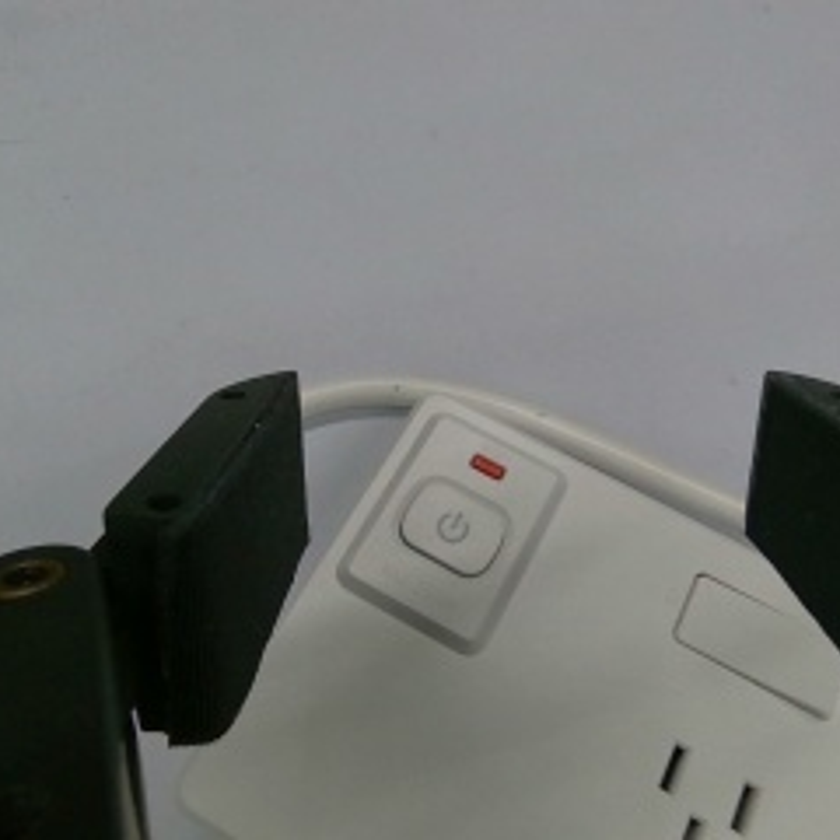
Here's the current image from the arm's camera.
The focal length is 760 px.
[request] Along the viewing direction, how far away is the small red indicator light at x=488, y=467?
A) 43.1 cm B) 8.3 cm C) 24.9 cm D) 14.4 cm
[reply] D)
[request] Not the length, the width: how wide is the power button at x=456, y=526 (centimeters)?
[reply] 1.9 cm
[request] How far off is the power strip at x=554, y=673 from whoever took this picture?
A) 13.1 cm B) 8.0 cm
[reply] A)
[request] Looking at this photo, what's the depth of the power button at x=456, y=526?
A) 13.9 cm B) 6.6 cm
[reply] A)
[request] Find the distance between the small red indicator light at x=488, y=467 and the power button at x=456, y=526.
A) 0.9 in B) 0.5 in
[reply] B)
